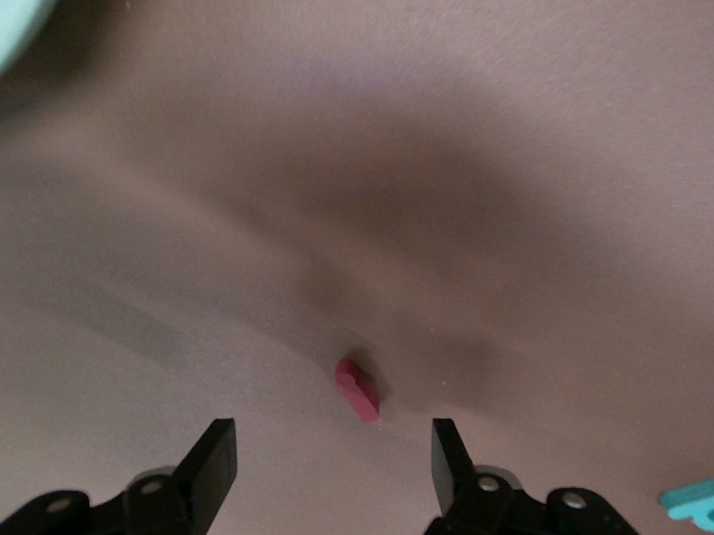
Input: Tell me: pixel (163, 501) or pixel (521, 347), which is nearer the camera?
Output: Pixel (163, 501)
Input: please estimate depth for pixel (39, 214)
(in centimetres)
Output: 15.7 cm
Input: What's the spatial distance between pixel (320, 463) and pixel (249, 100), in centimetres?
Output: 16.0 cm
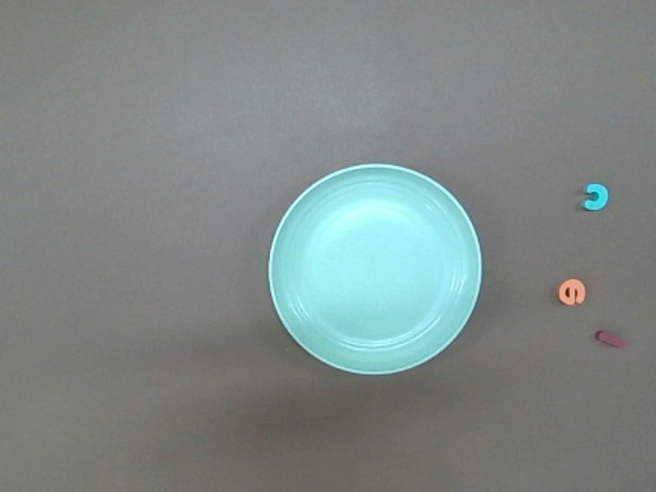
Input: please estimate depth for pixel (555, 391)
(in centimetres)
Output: 58.3 cm
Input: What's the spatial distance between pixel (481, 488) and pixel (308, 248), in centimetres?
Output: 30.7 cm
